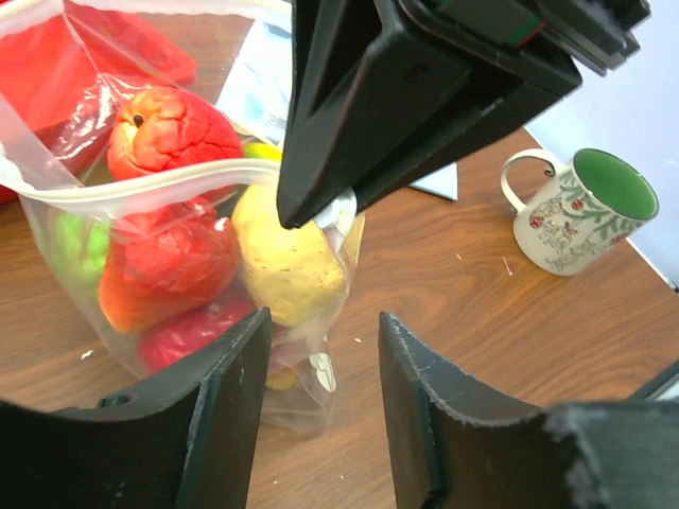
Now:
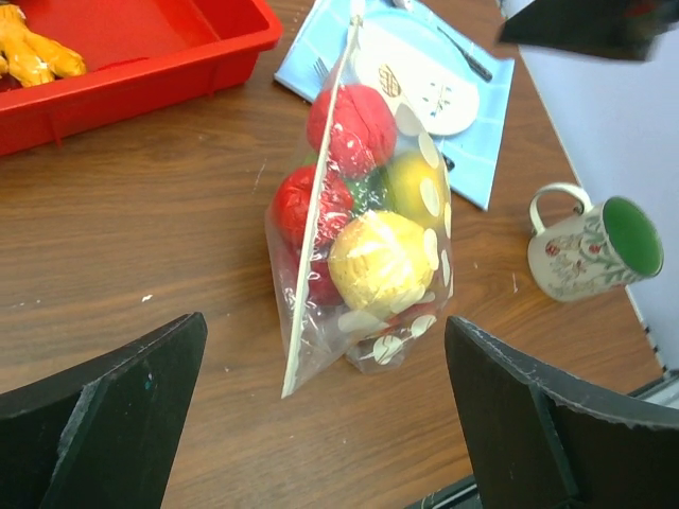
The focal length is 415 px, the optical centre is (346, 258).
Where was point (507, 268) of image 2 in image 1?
[495, 253]
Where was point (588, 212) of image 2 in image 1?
[560, 171]
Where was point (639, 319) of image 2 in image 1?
[663, 279]
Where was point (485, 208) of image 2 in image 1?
[455, 198]
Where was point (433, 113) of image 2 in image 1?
hidden
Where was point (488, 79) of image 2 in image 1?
hidden
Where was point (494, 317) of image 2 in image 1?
[493, 306]
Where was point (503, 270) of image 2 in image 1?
[491, 256]
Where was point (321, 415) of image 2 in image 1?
[308, 449]
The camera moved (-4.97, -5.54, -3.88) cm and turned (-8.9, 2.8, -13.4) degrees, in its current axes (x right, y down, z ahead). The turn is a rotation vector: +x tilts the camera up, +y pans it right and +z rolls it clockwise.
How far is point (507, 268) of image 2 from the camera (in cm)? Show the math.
Same point in image 1: (495, 253)
Lens distortion: small
With the camera's turn undone = (495, 253) rotated by (8.9, -2.8, 13.4) degrees = (478, 221)
Shift in y = 221 - 268 = -47 px
Pixels from centre = 221 - 258 = -37 px
Depth = (focal length * move down - pixels from centre * move ahead) / shift = (415 * (-5.54) - (-37) * (-3.88)) / (-47) = (-2299.1 - 143.56) / (-47) = -2442.66 / (-47) = 52.0 cm
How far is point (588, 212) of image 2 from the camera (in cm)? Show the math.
Same point in image 1: (560, 171)
Lens distortion: small
With the camera's turn undone = (560, 171) rotated by (8.9, -2.8, 13.4) degrees = (564, 156)
Shift in y = 156 - 212 = -56 px
Pixels from centre = 156 - 258 = -102 px
Depth = (focal length * move down - pixels from centre * move ahead) / shift = (415 * (-5.54) - (-102) * (-3.88)) / (-56) = (-2299.1 - 395.76) / (-56) = -2694.86 / (-56) = 48.1 cm
